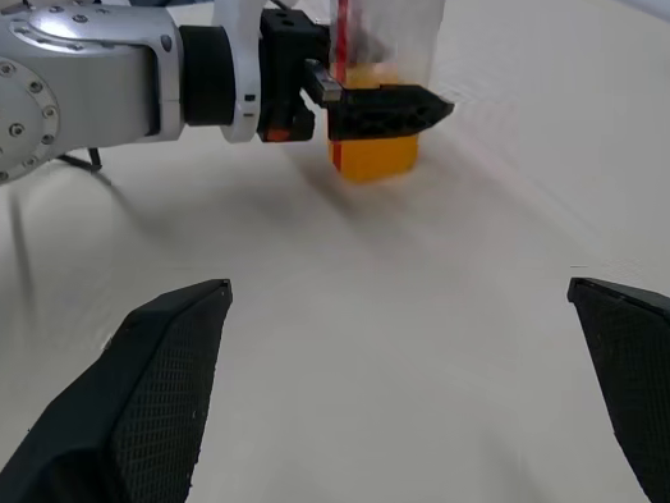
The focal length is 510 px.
Q: Estimate the distance from the camera to pixel (x=476, y=164). Use centimeters.
A: 37.0 cm
Q: Pixel (x=377, y=58) and pixel (x=628, y=428): which one is nearer to the camera?
A: pixel (x=628, y=428)
Q: Depth of pixel (x=145, y=193) from the viewer, in centimeters?
A: 32.9 cm
Q: Which is the more distant of pixel (x=403, y=50) and pixel (x=152, y=402)?
A: pixel (x=403, y=50)
Q: From the camera, how far is pixel (x=624, y=360), in centimeters?
A: 8.3 cm
Q: How much distance lies between pixel (x=624, y=360) and pixel (x=152, y=402), point to point, in centimeters?
A: 7.4 cm
